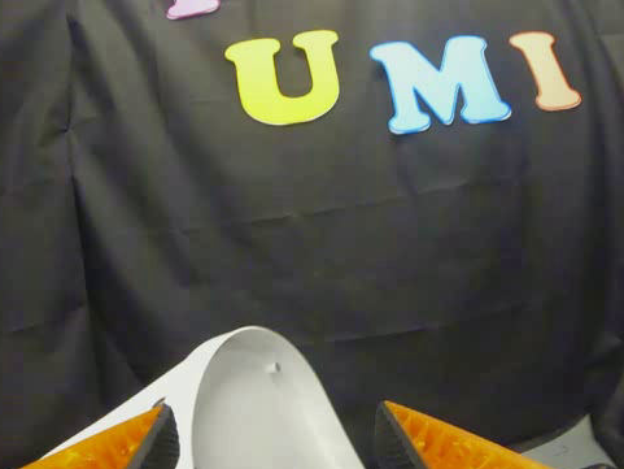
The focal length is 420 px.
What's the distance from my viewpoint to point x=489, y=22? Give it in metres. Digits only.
1.112
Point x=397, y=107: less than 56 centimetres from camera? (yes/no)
no
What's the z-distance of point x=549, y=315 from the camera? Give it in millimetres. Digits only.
1058
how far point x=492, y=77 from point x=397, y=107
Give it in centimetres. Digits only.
32.2
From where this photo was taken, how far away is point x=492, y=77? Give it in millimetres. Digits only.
1092
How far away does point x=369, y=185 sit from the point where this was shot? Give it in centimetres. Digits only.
110.6
